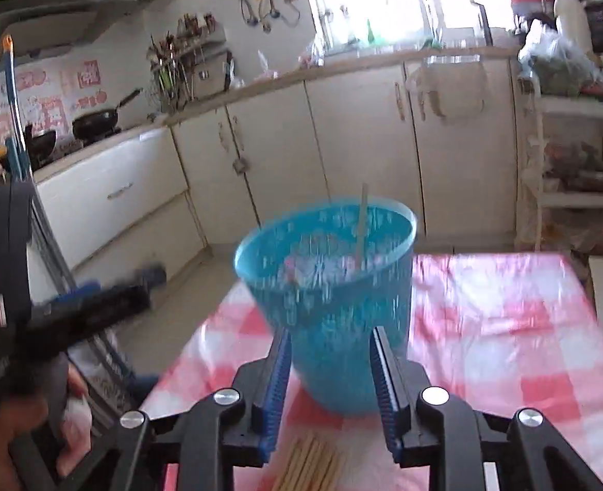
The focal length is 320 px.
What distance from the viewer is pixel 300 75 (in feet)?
3.623

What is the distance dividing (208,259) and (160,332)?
0.581m

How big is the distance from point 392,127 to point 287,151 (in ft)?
1.455

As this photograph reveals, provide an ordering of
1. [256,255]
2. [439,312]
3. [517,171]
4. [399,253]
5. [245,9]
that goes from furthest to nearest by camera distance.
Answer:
1. [245,9]
2. [517,171]
3. [439,312]
4. [256,255]
5. [399,253]

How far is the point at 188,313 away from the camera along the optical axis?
4.287ft

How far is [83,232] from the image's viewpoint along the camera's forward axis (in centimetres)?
100.7

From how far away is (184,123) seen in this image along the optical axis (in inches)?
54.34

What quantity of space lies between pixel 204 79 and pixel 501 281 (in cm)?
196.7

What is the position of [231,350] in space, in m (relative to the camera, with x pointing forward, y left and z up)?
(0.387, 0.092, -0.133)

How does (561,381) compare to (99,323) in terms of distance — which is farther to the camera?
(561,381)

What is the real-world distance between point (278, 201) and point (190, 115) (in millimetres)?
601

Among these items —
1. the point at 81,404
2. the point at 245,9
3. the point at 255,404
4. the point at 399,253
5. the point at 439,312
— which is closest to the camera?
the point at 255,404

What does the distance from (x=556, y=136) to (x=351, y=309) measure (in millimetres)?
1187

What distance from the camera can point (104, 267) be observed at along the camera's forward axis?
1100 mm

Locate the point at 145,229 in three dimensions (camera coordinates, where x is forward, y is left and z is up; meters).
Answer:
(1.320, 0.713, 0.078)

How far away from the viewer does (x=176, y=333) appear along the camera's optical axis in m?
1.200

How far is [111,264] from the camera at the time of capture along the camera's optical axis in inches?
44.78

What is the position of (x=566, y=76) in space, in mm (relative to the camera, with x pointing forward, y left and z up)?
(583, -755, 517)

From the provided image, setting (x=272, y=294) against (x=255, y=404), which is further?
(x=272, y=294)

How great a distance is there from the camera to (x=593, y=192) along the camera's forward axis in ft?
2.234

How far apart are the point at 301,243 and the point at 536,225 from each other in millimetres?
1005

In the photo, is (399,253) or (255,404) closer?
(255,404)

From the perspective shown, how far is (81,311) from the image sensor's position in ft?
0.400
